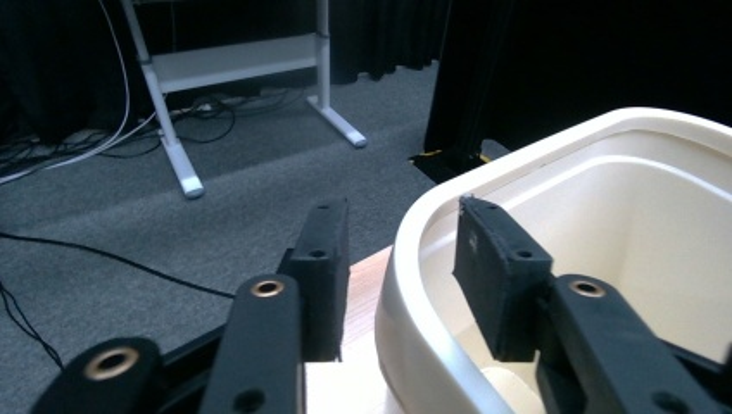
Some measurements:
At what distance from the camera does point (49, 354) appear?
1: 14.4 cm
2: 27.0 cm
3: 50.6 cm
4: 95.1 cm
4
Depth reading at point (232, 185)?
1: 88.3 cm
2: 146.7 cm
2
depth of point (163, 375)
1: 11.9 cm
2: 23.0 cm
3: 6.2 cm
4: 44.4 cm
3
